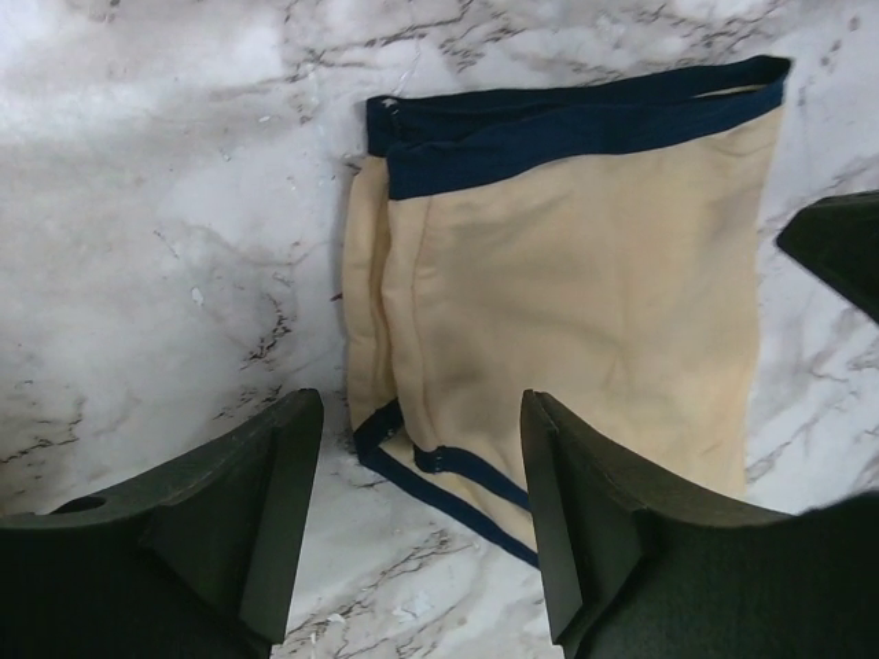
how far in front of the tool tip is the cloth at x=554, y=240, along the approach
2.0 inches
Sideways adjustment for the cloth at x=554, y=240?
1.6 inches right
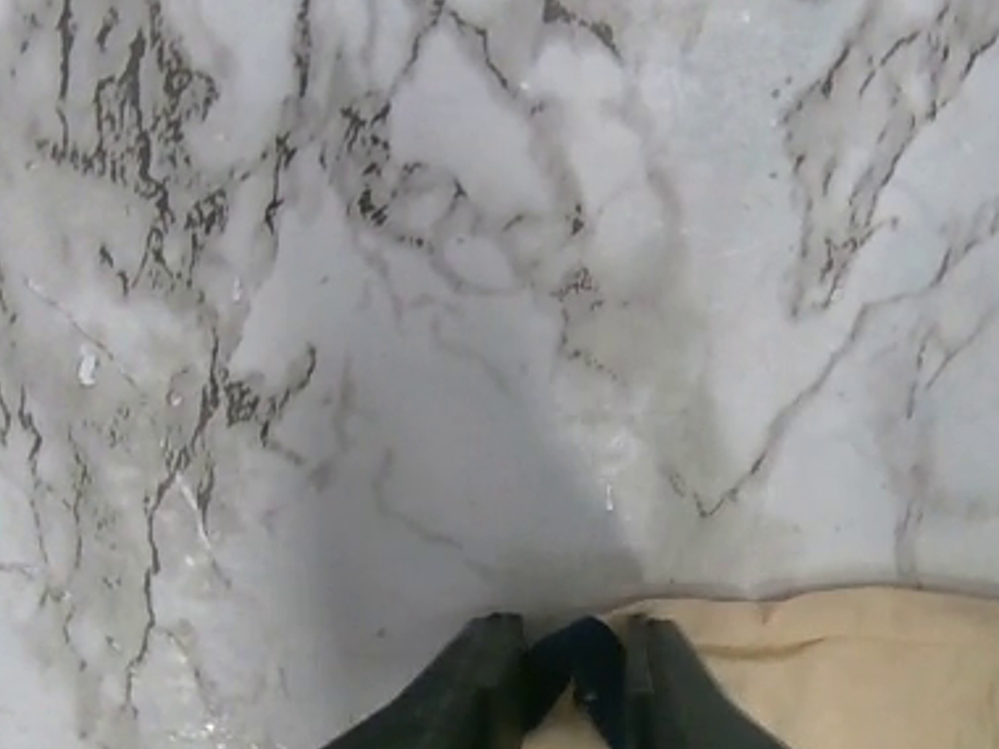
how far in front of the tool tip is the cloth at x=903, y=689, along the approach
0.2 inches
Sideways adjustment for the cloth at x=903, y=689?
2.1 inches right
